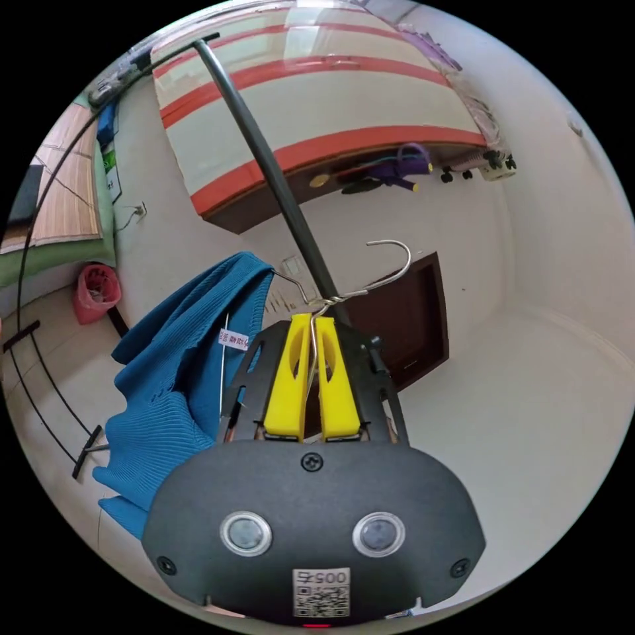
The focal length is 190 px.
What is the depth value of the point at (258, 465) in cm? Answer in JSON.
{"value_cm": 4.2}
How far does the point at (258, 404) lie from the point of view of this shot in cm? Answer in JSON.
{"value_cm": 6.5}
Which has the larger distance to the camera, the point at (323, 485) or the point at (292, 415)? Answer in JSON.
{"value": "point at (292, 415)"}
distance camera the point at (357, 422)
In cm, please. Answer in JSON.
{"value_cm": 6.1}
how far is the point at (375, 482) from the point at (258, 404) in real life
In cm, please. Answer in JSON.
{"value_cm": 4.9}
